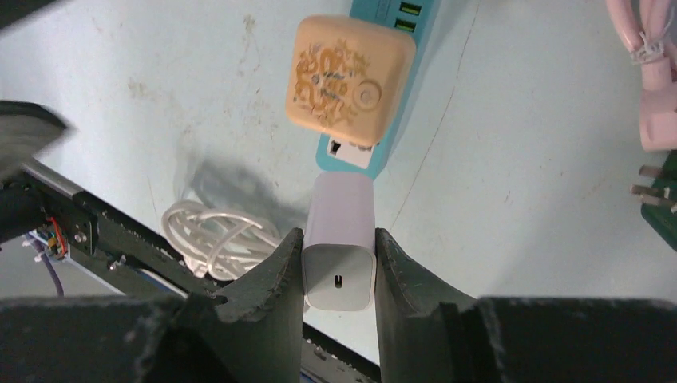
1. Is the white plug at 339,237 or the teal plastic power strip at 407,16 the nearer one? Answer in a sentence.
Of the white plug at 339,237 and the teal plastic power strip at 407,16, the one in front from the camera's view is the white plug.
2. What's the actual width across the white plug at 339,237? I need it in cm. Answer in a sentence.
A grasp on the white plug at 339,237 requires a jaw opening of about 2.5 cm.
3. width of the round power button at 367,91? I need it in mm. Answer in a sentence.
The width of the round power button at 367,91 is 14 mm.
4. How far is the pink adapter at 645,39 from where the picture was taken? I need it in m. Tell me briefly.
The pink adapter at 645,39 sits 0.180 m from the camera.
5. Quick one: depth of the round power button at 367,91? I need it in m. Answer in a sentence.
From the lens, the round power button at 367,91 is about 0.169 m away.
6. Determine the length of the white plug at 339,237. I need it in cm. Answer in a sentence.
In the real world, the longest dimension of the white plug at 339,237 is about 5.6 cm.
